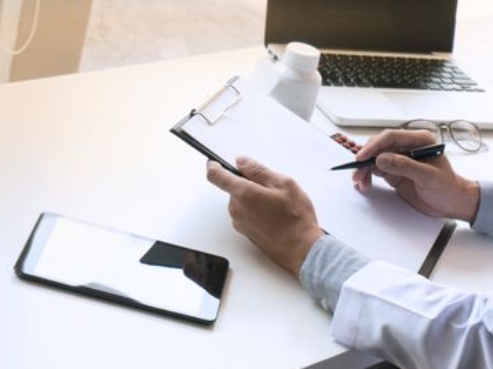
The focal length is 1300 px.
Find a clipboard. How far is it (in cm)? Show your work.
Location: (311, 167)
Edges: (201, 103), (438, 255)
Size in the image = sqrt((438 - 201)**2 + (255 - 103)**2) = 282 px
Real size ~ 24.9 cm
Distance = focal length * real size / size in the image = 1300 * 24.9 / 282 = 114.8 cm
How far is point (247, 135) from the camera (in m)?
1.142
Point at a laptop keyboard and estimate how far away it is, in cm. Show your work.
Location: (394, 73)
Edges: (318, 68), (482, 90)
Size in the image = sqrt((482 - 318)**2 + (90 - 68)**2) = 165 px
Real size ~ 18.2 cm
Distance = focal length * real size / size in the image = 1300 * 18.2 / 165 = 143.4 cm
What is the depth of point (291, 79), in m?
1.230
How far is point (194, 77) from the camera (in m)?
1.331
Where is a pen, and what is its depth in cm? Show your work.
Location: (411, 153)
Edges: (331, 170), (445, 148)
Size in the image = sqrt((445 - 331)**2 + (170 - 148)**2) = 116 px
Real size ~ 10.6 cm
Distance = focal length * real size / size in the image = 1300 * 10.6 / 116 = 118.8 cm
